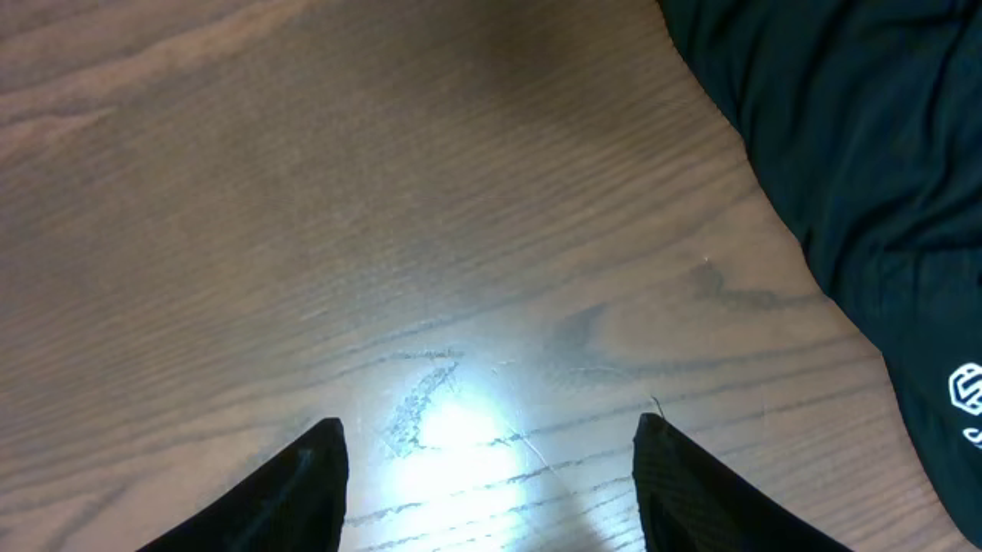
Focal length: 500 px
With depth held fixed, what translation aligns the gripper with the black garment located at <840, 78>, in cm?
right: 15.7 centimetres; up: 5.9 centimetres
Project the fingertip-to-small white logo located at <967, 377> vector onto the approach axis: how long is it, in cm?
around 11.7 centimetres
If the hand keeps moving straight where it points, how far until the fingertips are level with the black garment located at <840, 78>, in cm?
around 16.6 centimetres
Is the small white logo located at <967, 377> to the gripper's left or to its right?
right
